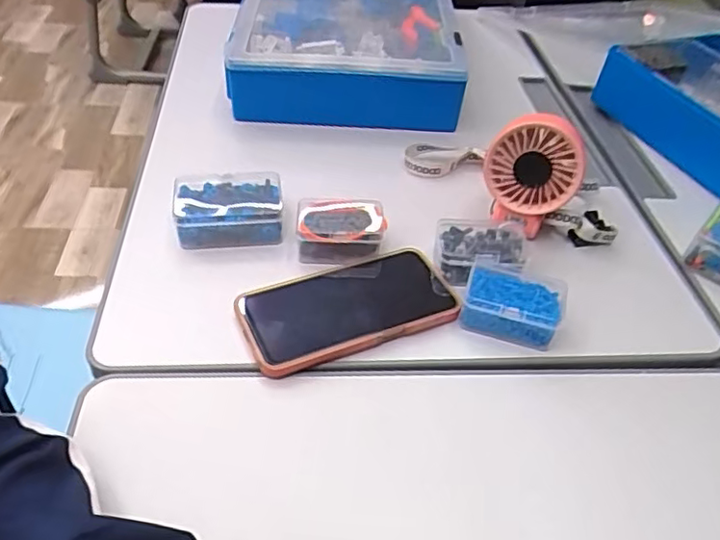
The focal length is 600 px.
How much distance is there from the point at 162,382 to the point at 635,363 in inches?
13.82

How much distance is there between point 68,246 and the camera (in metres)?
1.388

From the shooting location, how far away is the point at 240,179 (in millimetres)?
551

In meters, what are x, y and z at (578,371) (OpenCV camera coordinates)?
(0.163, 0.076, 0.453)

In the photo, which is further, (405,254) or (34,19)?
(34,19)

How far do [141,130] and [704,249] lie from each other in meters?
1.565

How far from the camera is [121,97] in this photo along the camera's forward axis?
1883 mm

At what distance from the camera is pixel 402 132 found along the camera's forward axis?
682mm

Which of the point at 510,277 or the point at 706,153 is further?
the point at 706,153

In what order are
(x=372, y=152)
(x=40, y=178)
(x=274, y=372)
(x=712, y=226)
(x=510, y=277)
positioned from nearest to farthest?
(x=274, y=372) < (x=510, y=277) < (x=712, y=226) < (x=372, y=152) < (x=40, y=178)

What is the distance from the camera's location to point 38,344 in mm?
773

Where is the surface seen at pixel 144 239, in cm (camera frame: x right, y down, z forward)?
(-18.1, -2.6, 49.6)

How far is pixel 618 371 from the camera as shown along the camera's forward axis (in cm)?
45.7

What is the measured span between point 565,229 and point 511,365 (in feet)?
0.544

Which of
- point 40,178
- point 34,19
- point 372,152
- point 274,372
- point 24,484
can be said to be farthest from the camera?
point 34,19

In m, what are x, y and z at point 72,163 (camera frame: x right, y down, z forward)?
(-0.792, -0.294, 1.628)

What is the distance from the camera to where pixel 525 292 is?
469 millimetres

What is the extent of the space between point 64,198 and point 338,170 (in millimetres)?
1127

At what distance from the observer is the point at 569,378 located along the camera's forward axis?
44.8cm

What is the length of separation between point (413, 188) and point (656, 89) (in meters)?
0.309

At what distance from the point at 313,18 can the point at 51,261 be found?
0.958m

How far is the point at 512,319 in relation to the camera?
44.8cm

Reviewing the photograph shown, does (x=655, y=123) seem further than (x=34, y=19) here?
No
